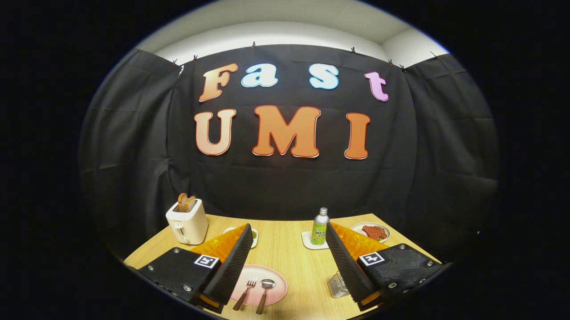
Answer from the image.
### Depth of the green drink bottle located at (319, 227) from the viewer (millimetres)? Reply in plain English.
From where the picture was taken, the green drink bottle located at (319, 227) is about 455 mm away.

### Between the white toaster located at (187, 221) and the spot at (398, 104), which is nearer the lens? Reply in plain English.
Between the white toaster located at (187, 221) and the spot at (398, 104), the nearer to the camera turns out to be the white toaster located at (187, 221).

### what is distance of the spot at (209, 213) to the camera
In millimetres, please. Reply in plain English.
Relative to the camera, the spot at (209, 213) sits at a depth of 797 mm.

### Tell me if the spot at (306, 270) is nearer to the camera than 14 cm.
No

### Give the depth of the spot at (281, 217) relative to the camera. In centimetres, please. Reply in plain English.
In camera coordinates, the spot at (281, 217) has a depth of 78.2 cm.

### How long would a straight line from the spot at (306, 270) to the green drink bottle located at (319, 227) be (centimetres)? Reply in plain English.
Measured in 3D, the distance from the spot at (306, 270) to the green drink bottle located at (319, 227) is 18.0 cm.

